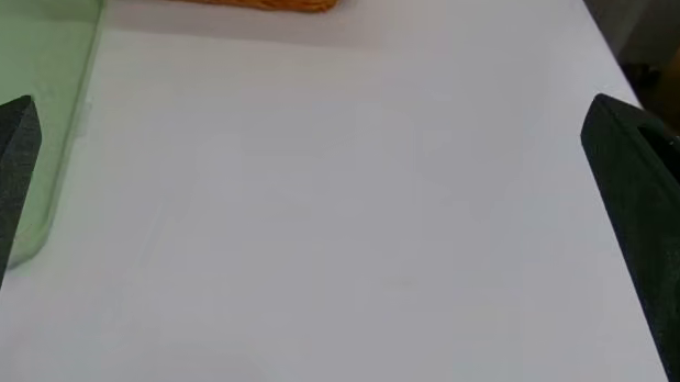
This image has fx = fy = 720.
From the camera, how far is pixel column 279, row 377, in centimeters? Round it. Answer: 35 centimeters
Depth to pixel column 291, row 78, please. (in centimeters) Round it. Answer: 49 centimeters
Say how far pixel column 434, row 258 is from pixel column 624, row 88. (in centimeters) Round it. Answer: 25 centimeters
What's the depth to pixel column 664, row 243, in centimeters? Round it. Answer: 10 centimeters
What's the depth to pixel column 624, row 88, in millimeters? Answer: 563 millimeters
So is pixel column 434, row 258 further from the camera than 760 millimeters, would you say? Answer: Nope
